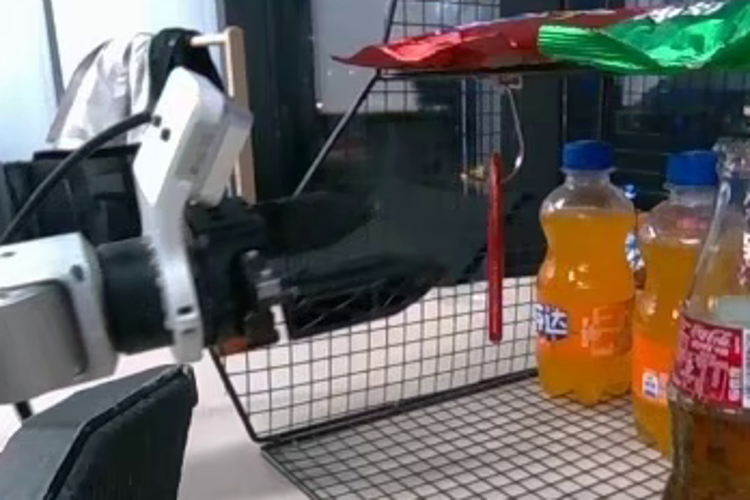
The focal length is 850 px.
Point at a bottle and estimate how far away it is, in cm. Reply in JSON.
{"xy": [582, 307], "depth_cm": 51.2}
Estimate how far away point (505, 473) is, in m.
0.45
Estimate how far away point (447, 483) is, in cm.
44.0
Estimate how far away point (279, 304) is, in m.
0.35
